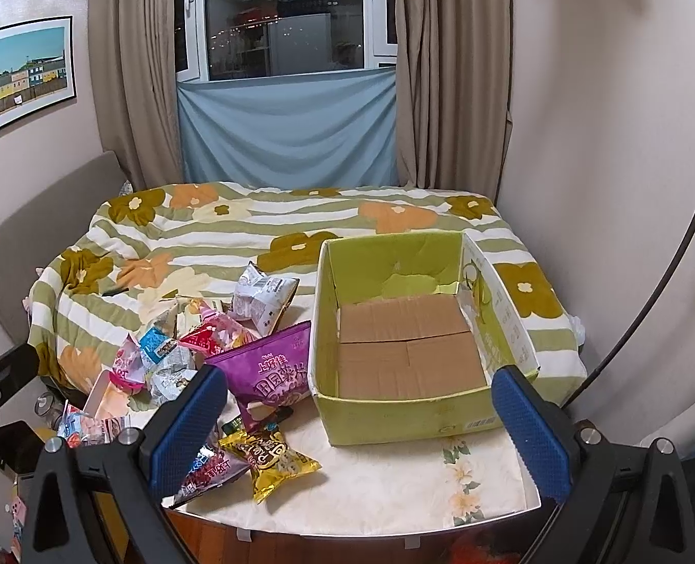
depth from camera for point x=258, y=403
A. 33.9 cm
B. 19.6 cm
A. 33.9 cm
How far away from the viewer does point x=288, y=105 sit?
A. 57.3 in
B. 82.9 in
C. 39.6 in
A. 57.3 in
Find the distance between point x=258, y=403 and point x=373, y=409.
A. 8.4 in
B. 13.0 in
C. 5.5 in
C. 5.5 in
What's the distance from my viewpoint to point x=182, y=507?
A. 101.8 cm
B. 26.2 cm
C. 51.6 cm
B. 26.2 cm
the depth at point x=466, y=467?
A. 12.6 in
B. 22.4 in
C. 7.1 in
A. 12.6 in
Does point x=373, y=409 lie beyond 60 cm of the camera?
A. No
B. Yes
A. No
